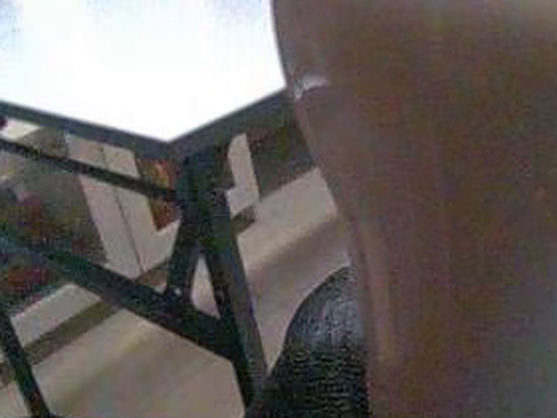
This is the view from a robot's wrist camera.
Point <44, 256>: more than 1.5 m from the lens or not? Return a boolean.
false
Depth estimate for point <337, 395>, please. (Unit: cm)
Estimated at 6.6 cm.
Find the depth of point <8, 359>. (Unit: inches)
About 48.5 in from the camera.
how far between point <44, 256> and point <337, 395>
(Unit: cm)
I get 90.6 cm.
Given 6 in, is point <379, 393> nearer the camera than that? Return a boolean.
true
